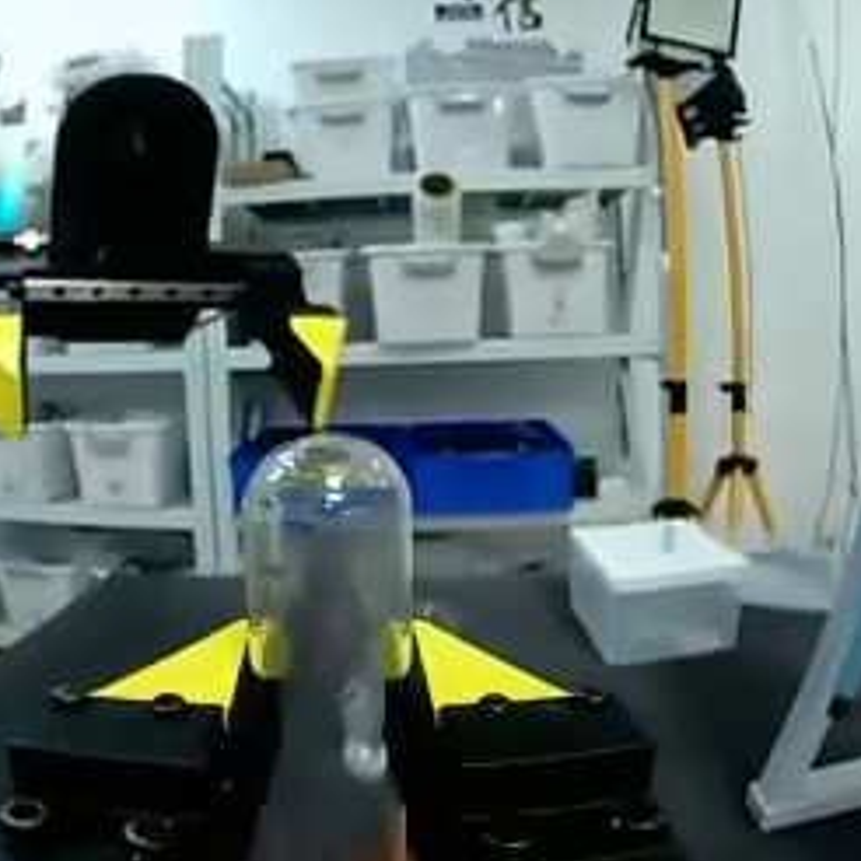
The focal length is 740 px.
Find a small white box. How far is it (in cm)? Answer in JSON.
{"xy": [428, 288], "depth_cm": 170.9}
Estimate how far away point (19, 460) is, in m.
1.938
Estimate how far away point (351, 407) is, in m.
2.355
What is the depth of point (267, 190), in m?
1.823
